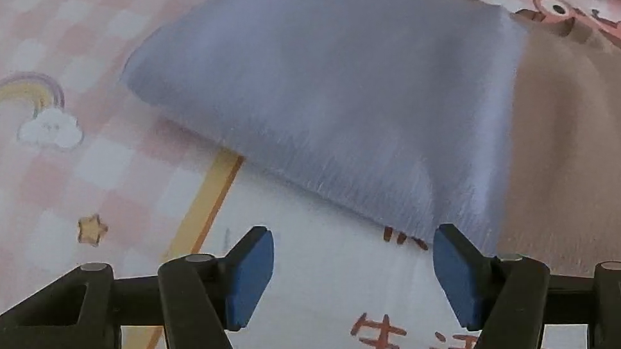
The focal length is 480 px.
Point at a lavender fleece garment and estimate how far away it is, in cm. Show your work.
Position in the image: (361, 85)
Edges: (202, 5), (508, 146)
Apparent span = √((508 - 202)² + (146 - 5)²) = 337 px
Actual span ≈ 18.7 cm
Depth = focal length × actual span / apparent span = 480 × 18.7 / 337 = 26.6 cm
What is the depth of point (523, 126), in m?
0.27
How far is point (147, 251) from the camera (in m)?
0.20
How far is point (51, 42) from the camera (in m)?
0.27
